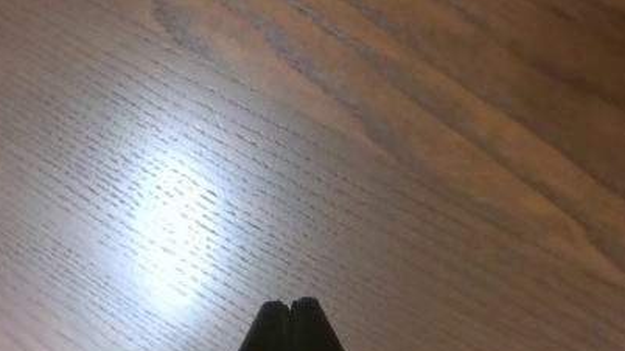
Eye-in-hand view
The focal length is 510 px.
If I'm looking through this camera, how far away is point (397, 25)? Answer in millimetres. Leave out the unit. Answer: 174
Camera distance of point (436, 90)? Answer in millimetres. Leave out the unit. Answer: 178
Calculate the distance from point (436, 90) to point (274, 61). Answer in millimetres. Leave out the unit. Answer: 59
